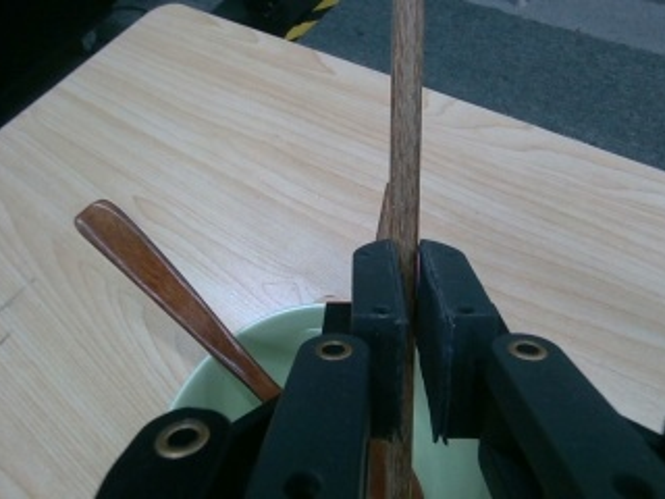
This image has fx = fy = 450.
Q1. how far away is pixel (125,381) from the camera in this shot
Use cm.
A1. It's 25.7 centimetres away.

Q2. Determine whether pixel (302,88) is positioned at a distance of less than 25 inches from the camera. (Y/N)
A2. Y

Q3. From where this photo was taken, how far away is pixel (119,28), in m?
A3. 1.479 metres, roughly.

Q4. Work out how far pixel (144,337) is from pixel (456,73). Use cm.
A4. Just about 112.0 centimetres.

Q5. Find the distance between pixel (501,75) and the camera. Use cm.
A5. Maybe 113.2 centimetres.

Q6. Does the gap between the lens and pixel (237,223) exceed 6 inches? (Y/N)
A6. Y

